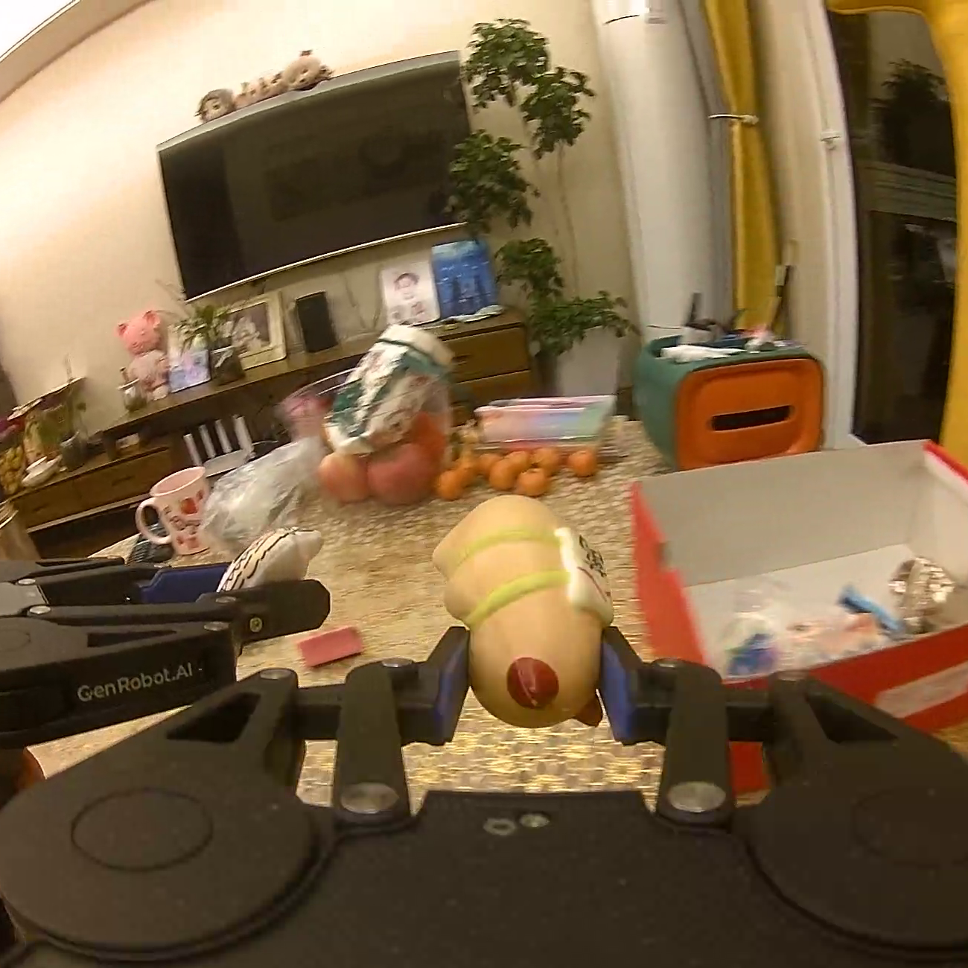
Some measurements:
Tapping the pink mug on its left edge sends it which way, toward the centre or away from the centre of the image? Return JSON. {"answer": "toward the centre"}
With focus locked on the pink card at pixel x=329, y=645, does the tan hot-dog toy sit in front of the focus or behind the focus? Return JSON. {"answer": "in front of the focus"}
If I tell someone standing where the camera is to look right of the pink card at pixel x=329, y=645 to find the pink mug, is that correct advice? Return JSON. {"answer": "no"}
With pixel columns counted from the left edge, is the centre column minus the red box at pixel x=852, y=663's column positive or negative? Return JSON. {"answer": "negative"}
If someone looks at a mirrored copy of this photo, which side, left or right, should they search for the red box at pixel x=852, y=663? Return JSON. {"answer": "left"}
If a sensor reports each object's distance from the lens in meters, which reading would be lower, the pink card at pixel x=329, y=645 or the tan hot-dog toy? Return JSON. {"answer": "the tan hot-dog toy"}
